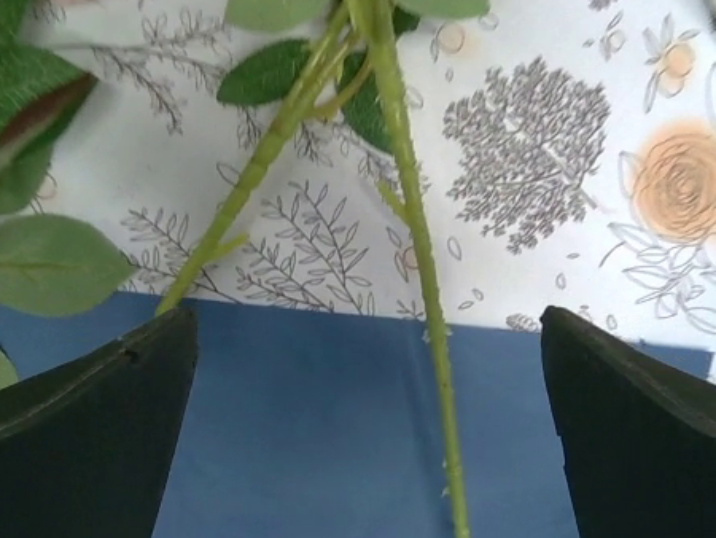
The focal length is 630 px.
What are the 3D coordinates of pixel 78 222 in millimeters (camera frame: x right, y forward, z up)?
(-85, 192, 14)

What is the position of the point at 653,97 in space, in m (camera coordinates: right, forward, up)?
(0.102, 0.209, 0.059)

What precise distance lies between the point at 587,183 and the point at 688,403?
0.136m

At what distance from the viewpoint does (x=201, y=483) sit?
210 millimetres

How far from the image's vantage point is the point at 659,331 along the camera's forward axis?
222mm

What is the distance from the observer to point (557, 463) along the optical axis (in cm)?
22.4

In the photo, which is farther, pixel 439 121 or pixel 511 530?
pixel 511 530

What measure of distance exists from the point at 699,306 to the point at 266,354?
155mm

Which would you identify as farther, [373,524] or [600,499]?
[373,524]

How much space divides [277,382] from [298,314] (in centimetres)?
2.4

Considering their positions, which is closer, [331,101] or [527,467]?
[331,101]

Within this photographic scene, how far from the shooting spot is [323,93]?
0.192m

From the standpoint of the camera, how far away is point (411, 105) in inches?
7.85

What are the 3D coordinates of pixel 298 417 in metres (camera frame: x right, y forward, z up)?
(-0.020, 0.210, -0.049)

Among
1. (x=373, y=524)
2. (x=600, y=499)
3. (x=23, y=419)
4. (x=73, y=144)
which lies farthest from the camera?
(x=373, y=524)

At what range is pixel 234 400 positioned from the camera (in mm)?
207

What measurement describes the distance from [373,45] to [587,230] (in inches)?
3.85

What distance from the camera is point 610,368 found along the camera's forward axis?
105 millimetres

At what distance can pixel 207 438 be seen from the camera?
8.17 inches

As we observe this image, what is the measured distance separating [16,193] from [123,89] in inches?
1.75

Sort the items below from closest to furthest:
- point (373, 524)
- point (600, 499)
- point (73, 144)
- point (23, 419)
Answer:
point (23, 419)
point (600, 499)
point (73, 144)
point (373, 524)

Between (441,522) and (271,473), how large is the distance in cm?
6.3

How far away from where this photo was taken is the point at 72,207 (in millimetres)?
192
